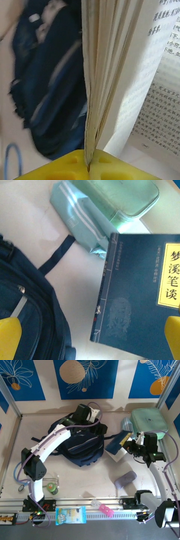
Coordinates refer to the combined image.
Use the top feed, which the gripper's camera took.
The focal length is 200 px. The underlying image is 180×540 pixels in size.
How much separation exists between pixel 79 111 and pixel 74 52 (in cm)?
9.0

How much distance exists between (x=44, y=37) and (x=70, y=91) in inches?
6.49

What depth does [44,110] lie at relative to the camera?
38.7cm

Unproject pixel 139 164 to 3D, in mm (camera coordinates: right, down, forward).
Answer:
(73, 110, 299)

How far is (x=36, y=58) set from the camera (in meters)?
0.435

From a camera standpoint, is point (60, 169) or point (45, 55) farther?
point (45, 55)

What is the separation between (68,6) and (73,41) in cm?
7.7

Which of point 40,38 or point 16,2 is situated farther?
point 16,2

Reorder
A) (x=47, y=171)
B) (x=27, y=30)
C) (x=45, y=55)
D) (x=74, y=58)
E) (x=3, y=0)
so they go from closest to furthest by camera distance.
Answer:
(x=47, y=171), (x=74, y=58), (x=45, y=55), (x=27, y=30), (x=3, y=0)

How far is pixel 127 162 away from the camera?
0.315 m

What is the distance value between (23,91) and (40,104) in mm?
111

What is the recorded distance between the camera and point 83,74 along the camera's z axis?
296 mm

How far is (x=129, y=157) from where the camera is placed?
1.032 ft

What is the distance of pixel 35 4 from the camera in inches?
17.80

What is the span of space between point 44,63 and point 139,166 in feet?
0.841

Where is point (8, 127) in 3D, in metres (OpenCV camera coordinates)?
(-0.308, 0.140, 0.748)

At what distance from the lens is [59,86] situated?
1.099 feet

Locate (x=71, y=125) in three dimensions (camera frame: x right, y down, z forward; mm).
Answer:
(-29, 55, 315)

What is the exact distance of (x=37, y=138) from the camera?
0.422 m

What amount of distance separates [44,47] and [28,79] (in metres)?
0.100

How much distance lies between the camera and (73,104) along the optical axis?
0.314 meters

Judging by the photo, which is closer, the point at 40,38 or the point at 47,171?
the point at 47,171

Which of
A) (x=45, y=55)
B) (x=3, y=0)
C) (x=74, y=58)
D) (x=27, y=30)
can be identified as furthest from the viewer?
(x=3, y=0)
